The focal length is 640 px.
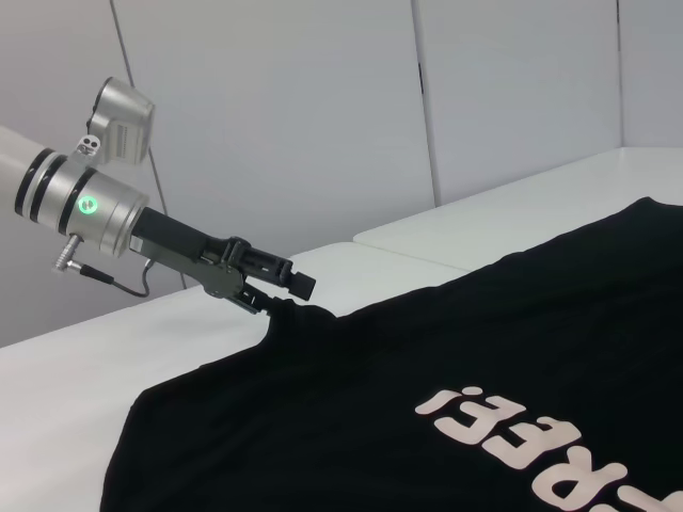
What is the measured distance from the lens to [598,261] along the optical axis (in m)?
0.639

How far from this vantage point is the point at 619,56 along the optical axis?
1.094 meters

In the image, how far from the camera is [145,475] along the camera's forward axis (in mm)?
408

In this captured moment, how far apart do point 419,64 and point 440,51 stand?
1.49 inches

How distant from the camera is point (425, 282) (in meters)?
0.674

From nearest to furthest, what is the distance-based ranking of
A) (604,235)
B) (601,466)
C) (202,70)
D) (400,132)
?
(601,466) → (604,235) → (202,70) → (400,132)

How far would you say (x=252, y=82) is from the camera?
0.870 metres

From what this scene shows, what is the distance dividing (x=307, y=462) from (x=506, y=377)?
0.503 feet

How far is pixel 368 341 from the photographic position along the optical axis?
1.764 feet

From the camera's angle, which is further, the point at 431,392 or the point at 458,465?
the point at 431,392

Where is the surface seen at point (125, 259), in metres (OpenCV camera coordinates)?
(-0.302, 0.003, 0.883)

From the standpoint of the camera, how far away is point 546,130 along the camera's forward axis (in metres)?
1.075

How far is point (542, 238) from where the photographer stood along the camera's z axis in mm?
748

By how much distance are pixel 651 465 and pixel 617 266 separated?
1.037ft

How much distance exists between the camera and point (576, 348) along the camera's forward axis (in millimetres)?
476

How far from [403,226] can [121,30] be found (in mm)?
443

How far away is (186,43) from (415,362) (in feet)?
1.801

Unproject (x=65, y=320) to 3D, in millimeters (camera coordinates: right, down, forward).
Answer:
(-369, 82, 854)

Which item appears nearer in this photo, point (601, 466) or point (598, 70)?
point (601, 466)

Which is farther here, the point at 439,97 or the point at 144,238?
the point at 439,97

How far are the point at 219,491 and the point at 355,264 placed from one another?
0.427 metres

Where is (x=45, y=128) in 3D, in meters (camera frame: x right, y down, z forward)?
(-0.370, -0.158, 0.799)

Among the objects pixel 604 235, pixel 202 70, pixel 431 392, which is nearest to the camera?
pixel 431 392
